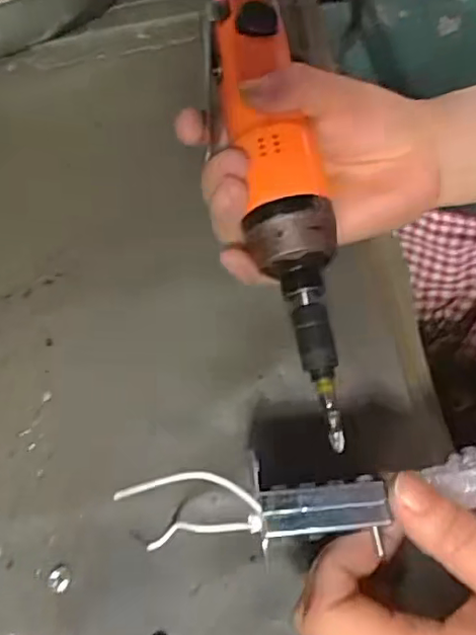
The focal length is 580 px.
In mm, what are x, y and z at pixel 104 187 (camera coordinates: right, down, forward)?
(-79, -77, 337)

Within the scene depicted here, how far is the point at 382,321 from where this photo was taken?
29.6cm

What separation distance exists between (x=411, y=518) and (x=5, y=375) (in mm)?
203

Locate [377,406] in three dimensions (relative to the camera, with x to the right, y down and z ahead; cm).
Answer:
(6.7, 4.2, 28.2)

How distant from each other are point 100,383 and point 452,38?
4.513 ft

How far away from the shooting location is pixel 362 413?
0.916ft

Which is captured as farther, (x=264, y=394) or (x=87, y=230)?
(x=87, y=230)

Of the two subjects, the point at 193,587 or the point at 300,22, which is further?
the point at 300,22

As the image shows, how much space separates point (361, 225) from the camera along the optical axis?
0.890 feet

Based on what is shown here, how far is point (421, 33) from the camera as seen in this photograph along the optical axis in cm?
133.7

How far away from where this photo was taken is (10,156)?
0.346 m

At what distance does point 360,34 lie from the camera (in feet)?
4.316

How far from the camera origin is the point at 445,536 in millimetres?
200

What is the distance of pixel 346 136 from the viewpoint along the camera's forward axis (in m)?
0.259

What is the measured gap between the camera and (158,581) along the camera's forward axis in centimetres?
25.9

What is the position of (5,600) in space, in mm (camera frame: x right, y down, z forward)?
(-101, 121, 258)

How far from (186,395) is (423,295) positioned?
22.4cm

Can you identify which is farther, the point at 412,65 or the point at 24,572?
the point at 412,65

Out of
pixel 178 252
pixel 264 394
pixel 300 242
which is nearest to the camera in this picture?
pixel 300 242

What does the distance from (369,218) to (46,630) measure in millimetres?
230

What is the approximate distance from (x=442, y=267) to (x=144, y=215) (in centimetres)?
23.9

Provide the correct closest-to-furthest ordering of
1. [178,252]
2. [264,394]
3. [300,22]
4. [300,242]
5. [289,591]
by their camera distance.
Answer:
[300,242] < [289,591] < [264,394] < [178,252] < [300,22]

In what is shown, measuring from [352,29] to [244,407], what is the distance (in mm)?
1277
